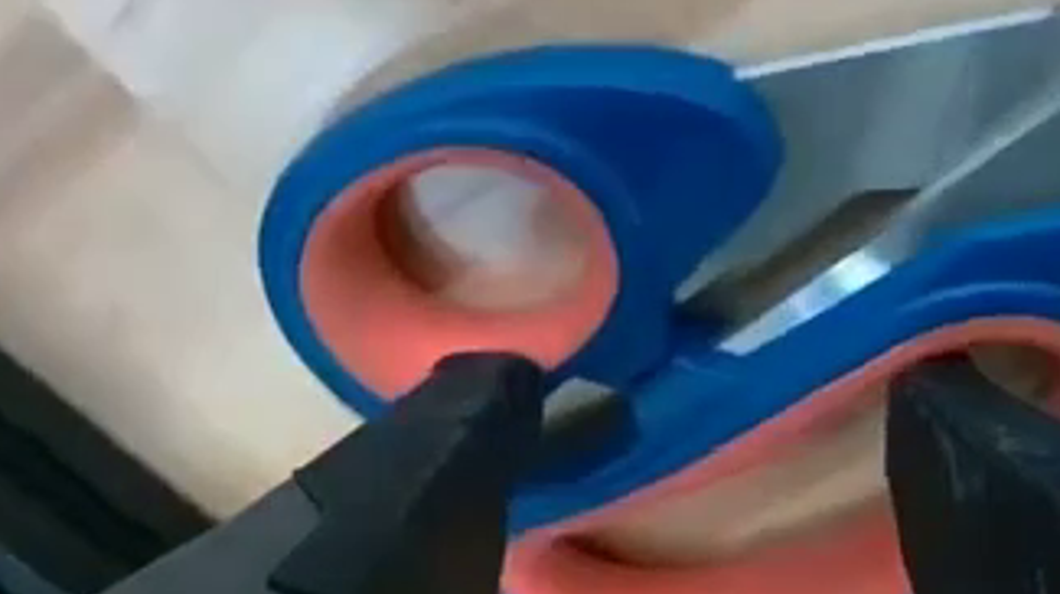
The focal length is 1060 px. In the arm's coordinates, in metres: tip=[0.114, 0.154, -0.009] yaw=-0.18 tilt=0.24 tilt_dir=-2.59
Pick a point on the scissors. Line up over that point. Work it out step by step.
Scissors: at (738, 321)
Going straight down, the gripper lands at: (708, 396)
Offset right in the picture ≈ 0.003 m
Offset up in the picture ≈ 0.012 m
Picture right, in the arm's axes = (cos(yaw), sin(yaw)) = (cos(-0.18), sin(-0.18)) = (0.984, -0.179)
Picture up, in the arm's axes = (-sin(yaw), cos(yaw)) = (0.179, 0.984)
Move = offset right × picture right + offset up × picture up = 0.003 × (0.984, -0.179) + 0.012 × (0.179, 0.984) = (0.005, 0.011) m
Goal = tip + move = (0.114, 0.154) + (0.005, 0.011) = (0.119, 0.165) m
Length of the move = √(0.005² + 0.011²) = 0.012 m
Lined up to begin with (within 0.02 m)? 0.012 < 0.02, so yes
